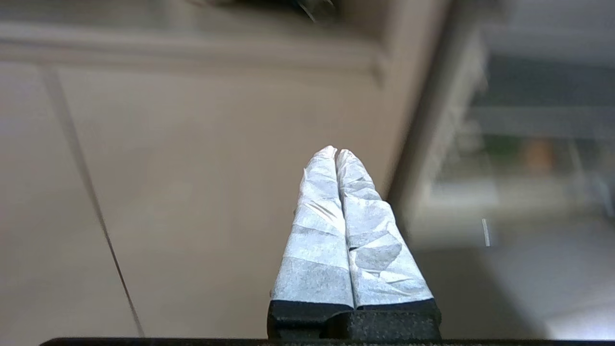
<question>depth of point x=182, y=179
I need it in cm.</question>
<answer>51.0</answer>
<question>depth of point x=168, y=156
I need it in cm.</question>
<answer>48.6</answer>
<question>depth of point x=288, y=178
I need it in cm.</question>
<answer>54.5</answer>
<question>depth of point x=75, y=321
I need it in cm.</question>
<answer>64.1</answer>
